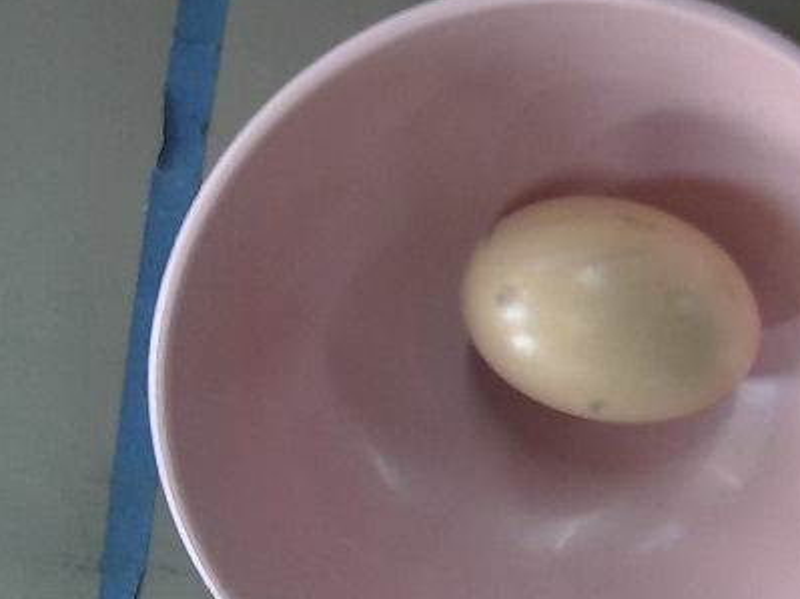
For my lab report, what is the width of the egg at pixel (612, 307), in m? 0.057 m
